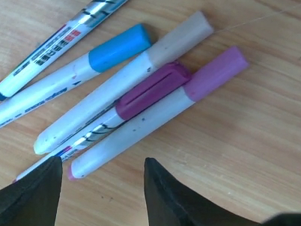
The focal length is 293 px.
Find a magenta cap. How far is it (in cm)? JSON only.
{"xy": [153, 88], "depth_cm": 14.6}
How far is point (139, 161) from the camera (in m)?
0.182
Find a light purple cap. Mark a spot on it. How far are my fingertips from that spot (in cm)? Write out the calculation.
Where the fingertips would meet: at (102, 165), depth ~ 14.9 cm
Light purple cap: at (215, 73), depth ~ 13.6 cm
Ahead = object depth - fingertip depth = 13.6 - 14.9 = -1.3 cm
Right of the fingertips ~ 5.4 cm
Down from the fingertips ~ -4.5 cm
Distance = sqrt(ahead**2 + right**2 + down**2) = sqrt((-1.3)**2 + 5.4**2 + (-4.5)**2) = 7.1 cm
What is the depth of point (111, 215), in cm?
21.0
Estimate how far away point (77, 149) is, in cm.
17.6
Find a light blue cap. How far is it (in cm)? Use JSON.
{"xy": [118, 47], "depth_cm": 14.0}
